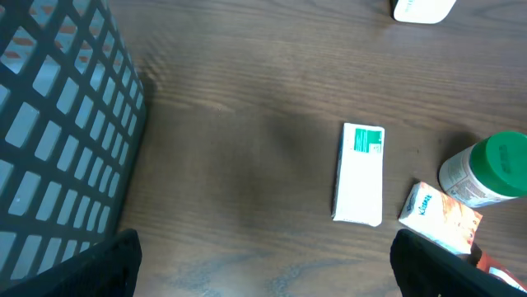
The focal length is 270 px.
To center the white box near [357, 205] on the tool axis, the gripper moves 10.5cm to the right and 11.8cm down.
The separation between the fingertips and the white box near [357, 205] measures 23.5cm.
